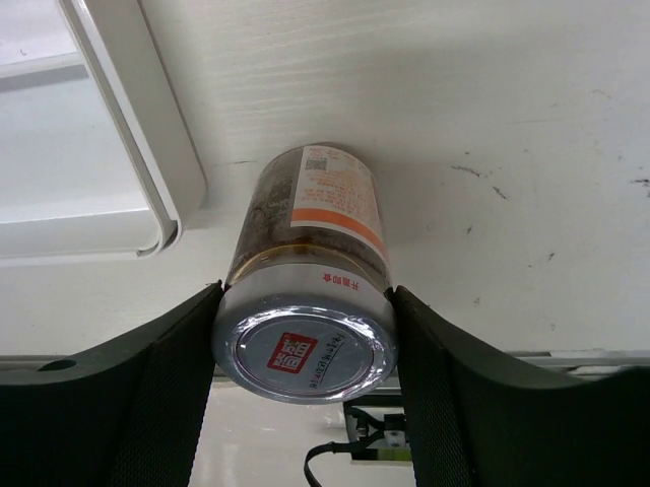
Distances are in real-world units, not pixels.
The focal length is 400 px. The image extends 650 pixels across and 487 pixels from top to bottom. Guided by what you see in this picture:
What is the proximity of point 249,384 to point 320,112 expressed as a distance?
0.123 metres

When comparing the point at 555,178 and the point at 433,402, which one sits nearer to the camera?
the point at 433,402

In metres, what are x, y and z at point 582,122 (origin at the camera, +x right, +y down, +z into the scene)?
(0.116, -0.057, 0.177)

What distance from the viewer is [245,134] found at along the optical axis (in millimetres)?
195

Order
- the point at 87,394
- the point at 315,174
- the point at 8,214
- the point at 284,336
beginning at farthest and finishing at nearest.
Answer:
the point at 8,214
the point at 315,174
the point at 284,336
the point at 87,394

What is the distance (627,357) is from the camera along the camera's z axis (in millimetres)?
267

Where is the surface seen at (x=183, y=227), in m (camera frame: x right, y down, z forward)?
(-0.066, -0.010, 0.184)

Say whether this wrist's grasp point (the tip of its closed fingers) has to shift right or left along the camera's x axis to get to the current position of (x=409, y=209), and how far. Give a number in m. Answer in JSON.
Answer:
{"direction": "right", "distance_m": 0.051}

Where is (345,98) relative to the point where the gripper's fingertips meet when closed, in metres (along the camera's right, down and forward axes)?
(0.016, -0.085, 0.031)

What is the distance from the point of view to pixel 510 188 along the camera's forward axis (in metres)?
0.199

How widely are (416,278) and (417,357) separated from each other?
0.138m

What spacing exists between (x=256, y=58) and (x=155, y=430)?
15.1 centimetres

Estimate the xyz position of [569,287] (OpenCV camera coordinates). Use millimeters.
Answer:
(145, 23, 234)

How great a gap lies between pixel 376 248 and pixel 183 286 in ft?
0.546

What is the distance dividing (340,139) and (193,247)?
0.113 m

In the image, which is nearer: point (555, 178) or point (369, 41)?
point (369, 41)

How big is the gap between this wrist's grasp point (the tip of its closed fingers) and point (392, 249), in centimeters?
9.3

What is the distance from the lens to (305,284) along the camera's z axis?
0.115m

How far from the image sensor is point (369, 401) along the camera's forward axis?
32.3 cm

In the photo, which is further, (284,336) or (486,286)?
(486,286)

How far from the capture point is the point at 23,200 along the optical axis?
0.223 metres

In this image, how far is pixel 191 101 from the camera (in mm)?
187

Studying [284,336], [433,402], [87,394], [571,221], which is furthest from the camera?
[571,221]

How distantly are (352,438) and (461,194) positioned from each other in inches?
9.94

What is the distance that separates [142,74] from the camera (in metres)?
0.160

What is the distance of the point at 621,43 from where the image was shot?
0.157 metres

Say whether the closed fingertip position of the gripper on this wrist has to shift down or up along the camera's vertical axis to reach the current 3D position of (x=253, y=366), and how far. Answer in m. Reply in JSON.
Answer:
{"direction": "down", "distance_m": 0.022}
